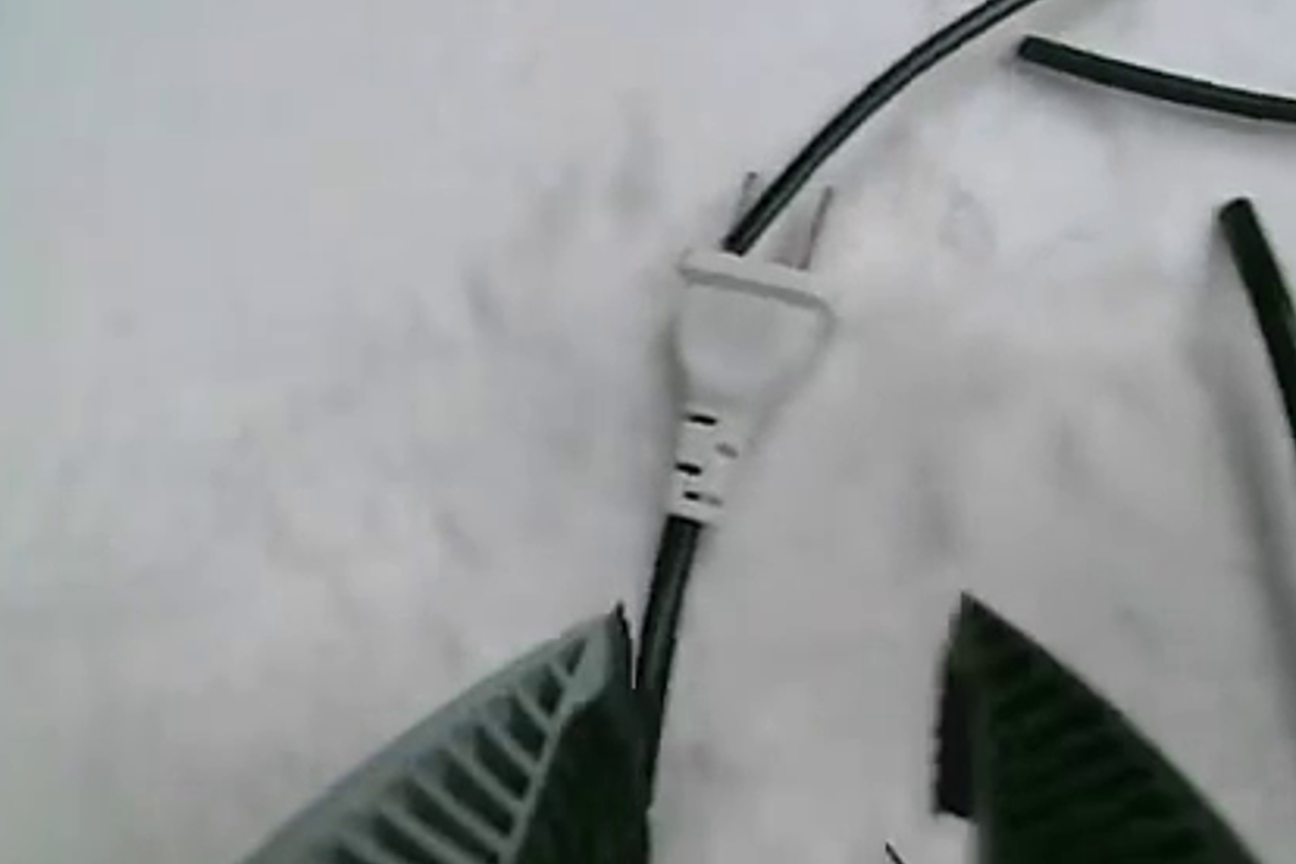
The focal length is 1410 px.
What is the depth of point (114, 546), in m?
0.225
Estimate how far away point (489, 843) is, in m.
0.098
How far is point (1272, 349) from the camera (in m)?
0.182
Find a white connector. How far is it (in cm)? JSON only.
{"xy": [756, 324], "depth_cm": 19.8}
